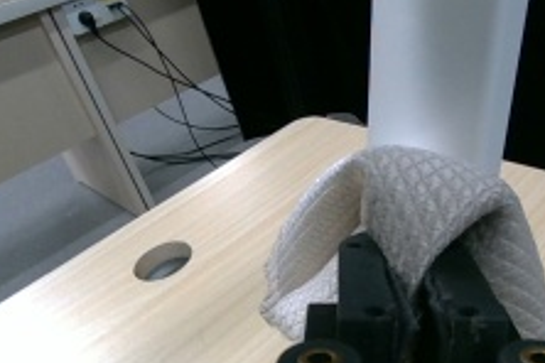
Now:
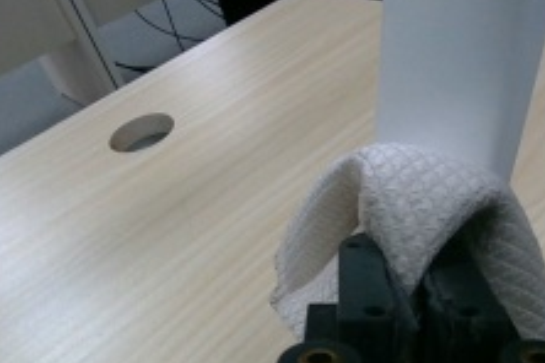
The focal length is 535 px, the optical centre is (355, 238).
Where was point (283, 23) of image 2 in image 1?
[290, 151]
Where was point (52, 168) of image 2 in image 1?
[82, 295]
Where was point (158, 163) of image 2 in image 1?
[178, 292]
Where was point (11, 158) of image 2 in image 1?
[45, 284]
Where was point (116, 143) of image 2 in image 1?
[140, 270]
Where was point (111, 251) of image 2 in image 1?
out of view
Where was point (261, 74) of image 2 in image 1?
[270, 203]
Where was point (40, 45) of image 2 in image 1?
[63, 142]
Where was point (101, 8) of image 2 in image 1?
[122, 107]
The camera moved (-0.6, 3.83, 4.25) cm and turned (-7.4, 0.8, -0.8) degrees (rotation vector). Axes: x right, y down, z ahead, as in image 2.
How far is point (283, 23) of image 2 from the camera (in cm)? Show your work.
In image 1: (290, 151)
Lens distortion: small
With the camera's turn undone = (290, 151) rotated by (7.4, -0.8, 0.8) degrees = (282, 77)
Disparity in y = 77 - 23 = 54 px
Pixels from centre = 77 - 238 = -161 px
Depth = (focal length · move down - pixels from centre · move ahead) / disparity = (535 · 3.83 - (-161) · 4.25) / 54 = (2049.05 - (-684.25)) / 54 = 2733.3 / 54 = 50.6 cm
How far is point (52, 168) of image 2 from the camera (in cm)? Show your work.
In image 1: (82, 295)
Lens distortion: small
With the camera's turn undone = (82, 295) rotated by (7.4, -0.8, 0.8) degrees = (74, 222)
Disparity in y = 222 - 168 = 54 px
Pixels from centre = 222 - 238 = -16 px
Depth = (focal length · move down - pixels from centre · move ahead) / disparity = (535 · 3.83 - (-16) · 4.25) / 54 = (2049.05 - (-68)) / 54 = 2117.05 / 54 = 39.2 cm
